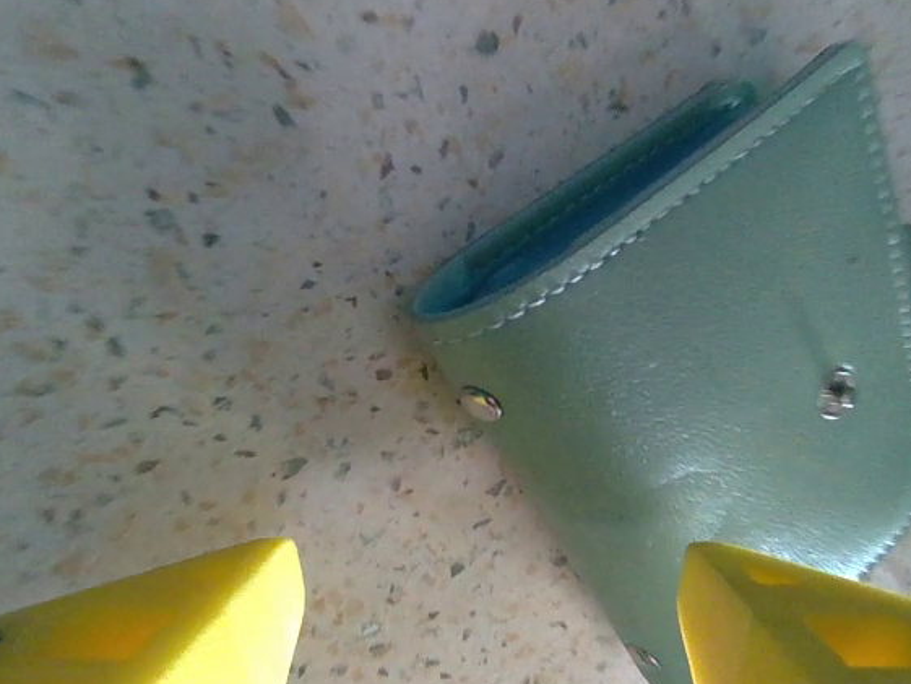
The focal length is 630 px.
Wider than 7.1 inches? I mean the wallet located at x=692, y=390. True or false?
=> false
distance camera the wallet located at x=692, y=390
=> 9.8 centimeters
